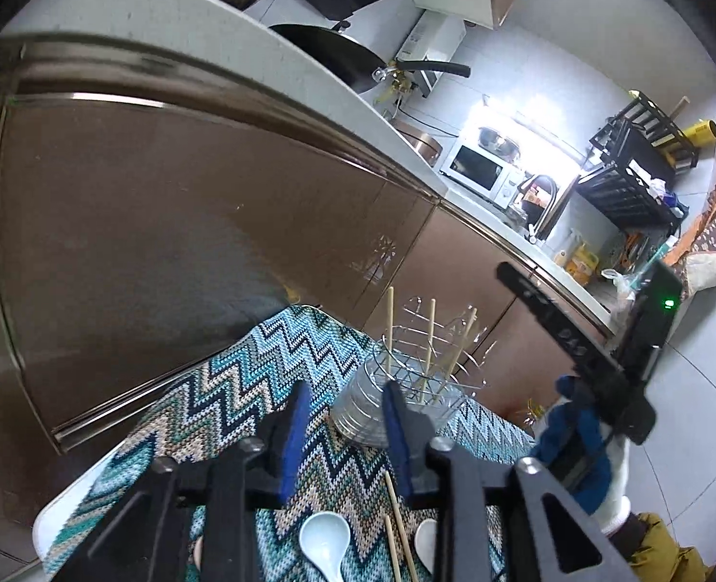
- Of the white ceramic spoon at 323,545 and the zigzag-patterned cloth at 235,391, which is a longer way from the camera?
- The zigzag-patterned cloth is deeper.
- Looking at this photo, is point 272,173 or point 569,384 farther from where the picture was taken?
- Point 272,173 is the farther one.
- point 580,441 vs point 457,168, which is further away
- Point 457,168 is further away.
